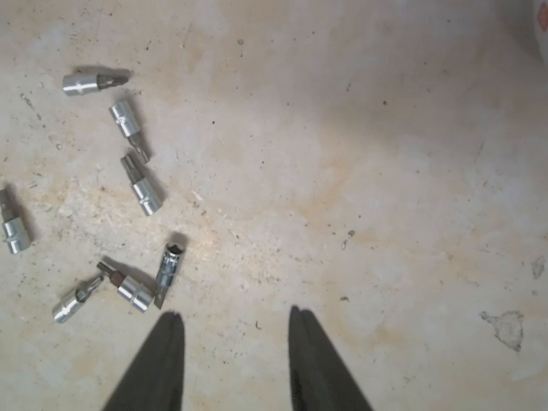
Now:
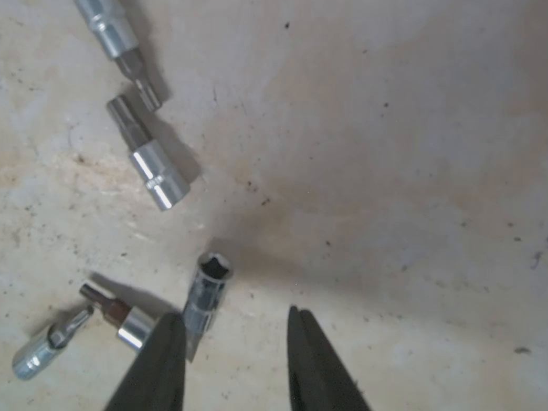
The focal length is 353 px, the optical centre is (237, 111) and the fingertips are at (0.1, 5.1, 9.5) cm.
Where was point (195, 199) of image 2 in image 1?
[164, 211]
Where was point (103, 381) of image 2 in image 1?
[105, 329]
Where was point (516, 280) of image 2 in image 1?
[335, 256]
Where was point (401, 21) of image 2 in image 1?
[267, 122]
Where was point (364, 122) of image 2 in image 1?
[253, 171]
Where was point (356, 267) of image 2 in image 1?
[253, 250]
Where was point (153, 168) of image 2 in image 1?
[143, 193]
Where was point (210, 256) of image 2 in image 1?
[172, 244]
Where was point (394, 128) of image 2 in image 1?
[268, 174]
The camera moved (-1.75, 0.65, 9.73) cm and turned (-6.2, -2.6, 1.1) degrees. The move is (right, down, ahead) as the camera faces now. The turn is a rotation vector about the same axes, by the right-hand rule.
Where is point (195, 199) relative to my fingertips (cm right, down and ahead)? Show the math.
In image 1: (164, 211)
Lens distortion: small, but non-square pixels can throw off triangulation
Depth ~ 10.9 cm
Right of the camera ~ -1.3 cm
Down from the camera ~ 2.5 cm
From the fingertips = (right, down, depth) - fingertips = (-1.3, 2.5, 10.9) - (0.1, 5.1, 9.5) = (-1.4, -2.6, 1.4) cm
Would closing now pinch that exact spot? no
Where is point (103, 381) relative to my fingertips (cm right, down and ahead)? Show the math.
In image 1: (105, 329)
Lens distortion: small
Without the rotation = (105, 329) rotated by (6.2, 2.6, -1.1) degrees = (133, 279)
Shift in y = 279 - 381 = -102 px
Pixels from centre = 279 - 111 = 168 px
Depth = (focal length * move down - pixels from centre * move ahead) / shift = (353 * 0.65 - 168 * 9.73) / (-102) = (229.45 - 1634.64) / (-102) = -1405.19 / (-102) = 13.8 cm
Right of the camera ~ -5.2 cm
Down from the camera ~ 9.9 cm
From the fingertips = (right, down, depth) - fingertips = (-5.2, 9.9, 13.8) - (0.1, 5.1, 9.5) = (-5.3, 4.8, 4.3) cm
Would closing now pinch that exact spot? no
